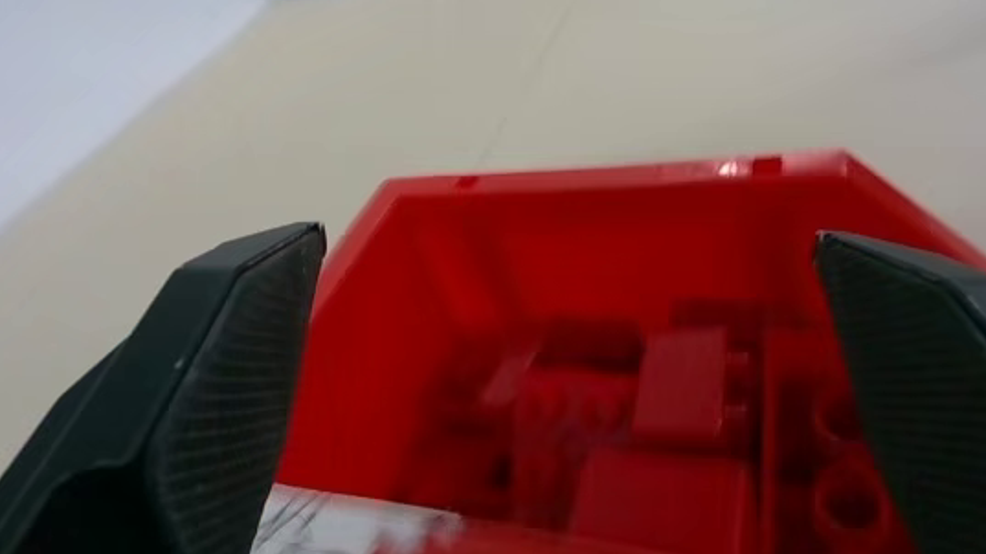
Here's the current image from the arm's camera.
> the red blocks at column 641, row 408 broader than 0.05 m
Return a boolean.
False
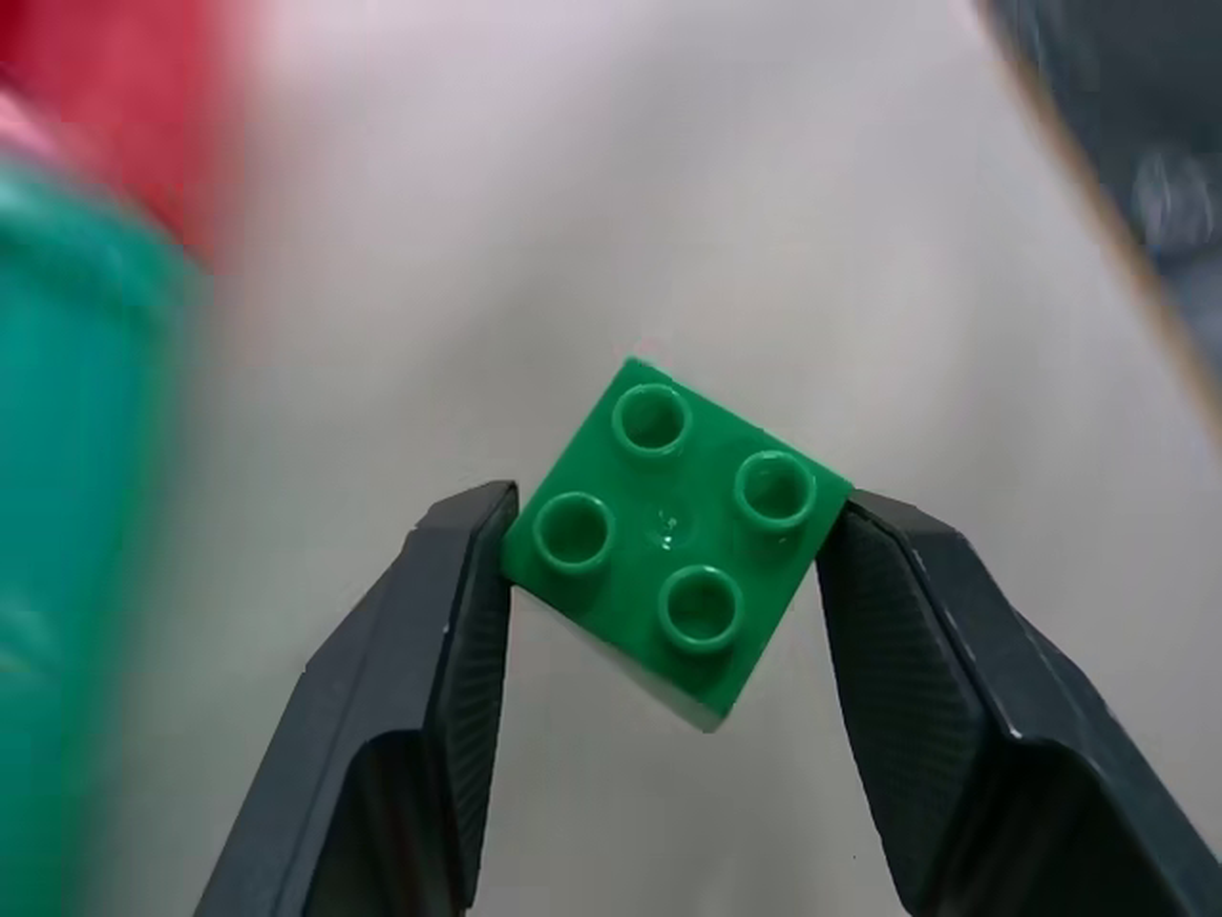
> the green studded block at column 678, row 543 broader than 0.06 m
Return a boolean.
False
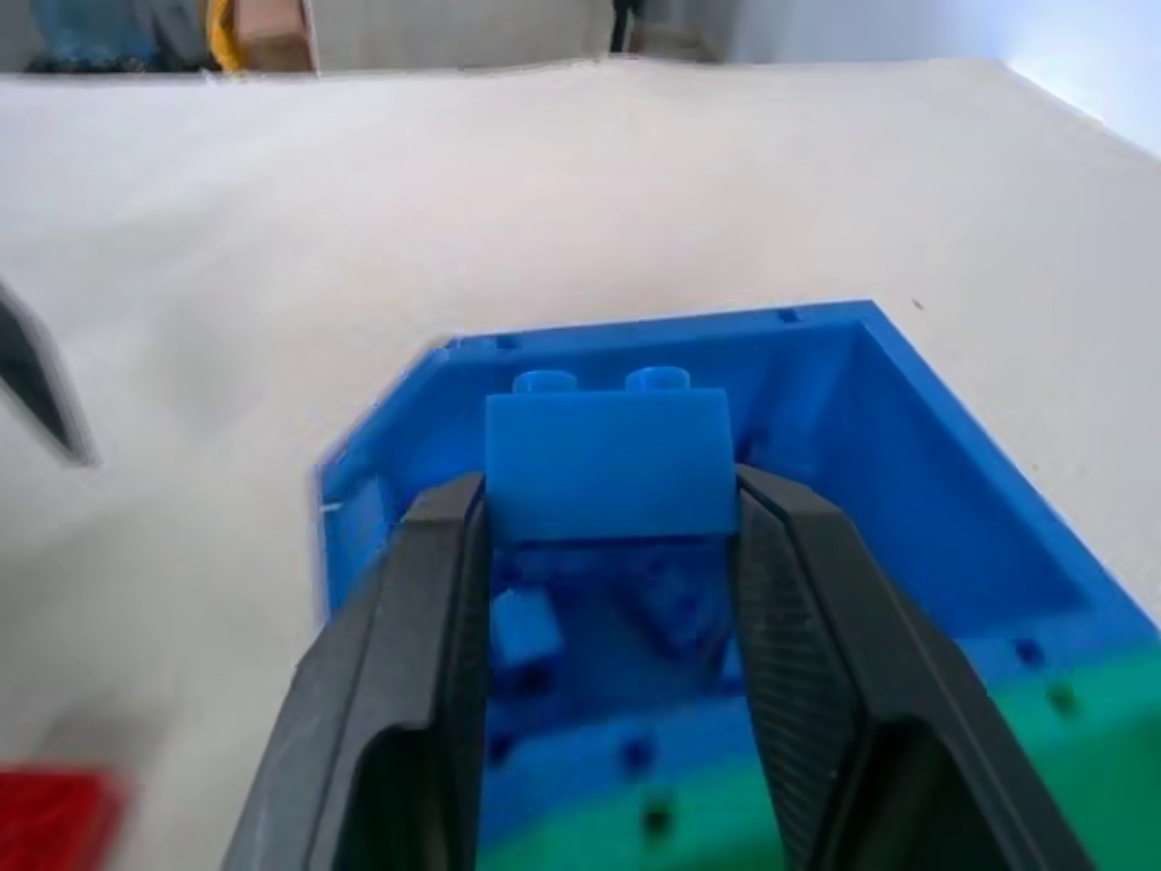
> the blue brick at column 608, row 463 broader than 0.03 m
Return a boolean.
False
